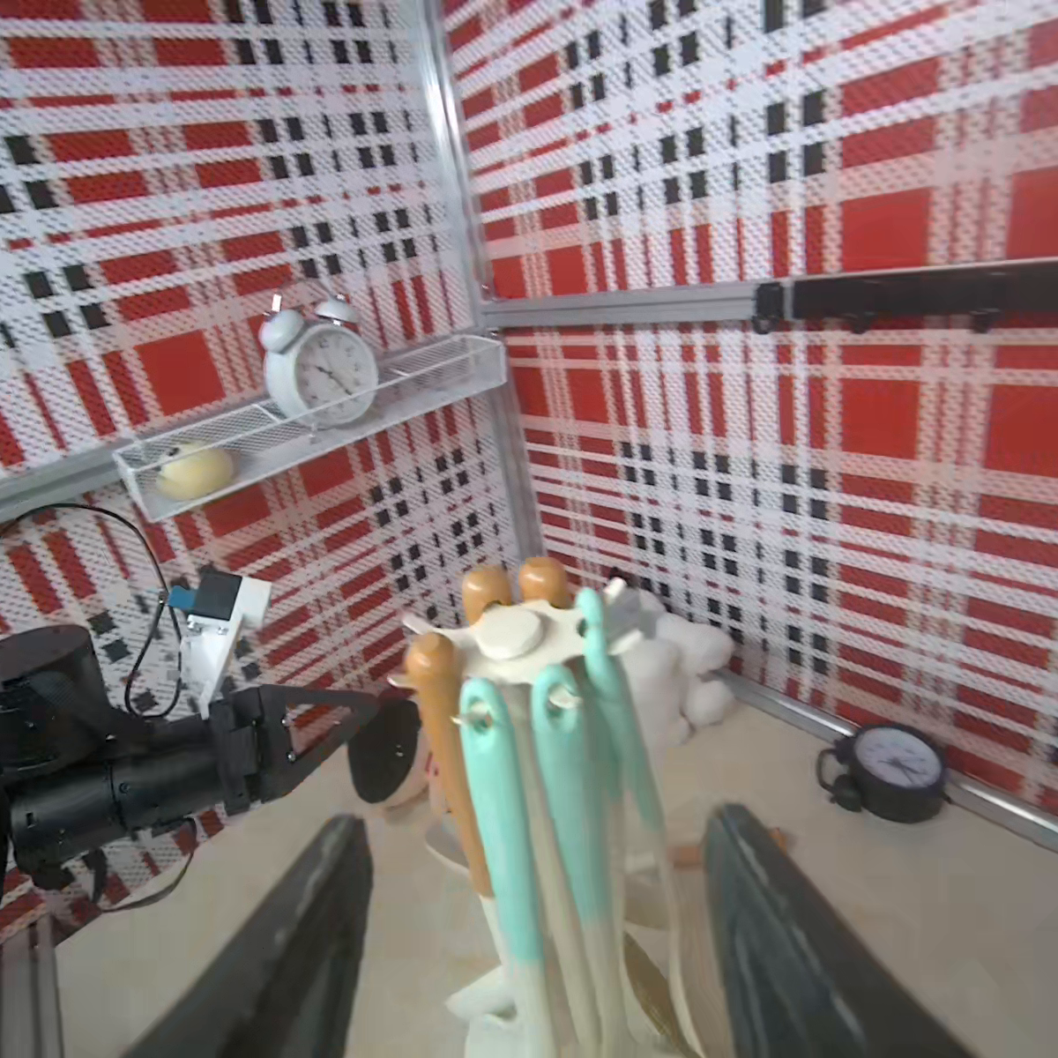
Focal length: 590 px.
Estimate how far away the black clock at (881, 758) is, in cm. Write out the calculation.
Actual size ≈ 8.4 cm
Edge pixels: (878, 815), (883, 725)
Apparent size = sqrt((883 - 878)^2 + (815 - 725)^2) = 90 px
Distance from the camera = focal length * actual size / apparent size = 590 * 8.4 / 90 = 55.1 cm
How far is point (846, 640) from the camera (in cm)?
67.5
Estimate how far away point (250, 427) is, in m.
0.647
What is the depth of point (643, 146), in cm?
59.4
